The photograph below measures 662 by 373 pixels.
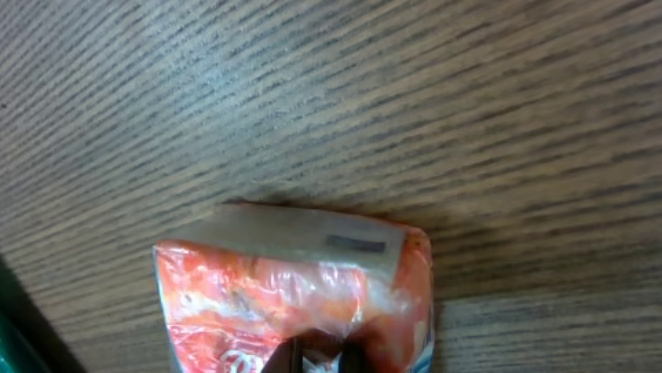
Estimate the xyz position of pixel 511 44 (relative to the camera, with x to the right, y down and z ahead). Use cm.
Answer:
(3.0, -2.4, 7.6)

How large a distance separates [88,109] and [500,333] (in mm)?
115

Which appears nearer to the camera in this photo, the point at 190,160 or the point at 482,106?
the point at 482,106

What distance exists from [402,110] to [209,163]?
4.9 cm

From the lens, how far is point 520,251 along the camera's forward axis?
0.290 feet

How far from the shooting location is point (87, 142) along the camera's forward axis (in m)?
0.12

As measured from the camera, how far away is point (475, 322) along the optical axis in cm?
9.7

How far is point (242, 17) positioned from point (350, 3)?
23 mm

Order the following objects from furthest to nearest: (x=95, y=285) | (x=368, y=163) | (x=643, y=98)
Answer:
1. (x=95, y=285)
2. (x=368, y=163)
3. (x=643, y=98)

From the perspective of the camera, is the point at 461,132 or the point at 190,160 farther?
the point at 190,160

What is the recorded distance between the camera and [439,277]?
0.10 metres

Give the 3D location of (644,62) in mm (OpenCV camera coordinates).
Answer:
(49, -19, 71)

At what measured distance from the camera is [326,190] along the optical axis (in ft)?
0.33

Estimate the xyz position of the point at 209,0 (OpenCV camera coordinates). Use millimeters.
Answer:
(-25, -38, 93)

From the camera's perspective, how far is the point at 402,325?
0.259 ft

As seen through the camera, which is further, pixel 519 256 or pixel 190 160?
pixel 190 160

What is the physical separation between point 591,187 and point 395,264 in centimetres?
3.7

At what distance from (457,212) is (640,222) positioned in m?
0.03

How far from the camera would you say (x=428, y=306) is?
8.4 cm

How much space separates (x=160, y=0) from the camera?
0.10 meters

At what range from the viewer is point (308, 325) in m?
0.08

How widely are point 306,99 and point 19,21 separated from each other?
8.2cm

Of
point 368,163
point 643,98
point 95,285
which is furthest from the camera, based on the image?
point 95,285
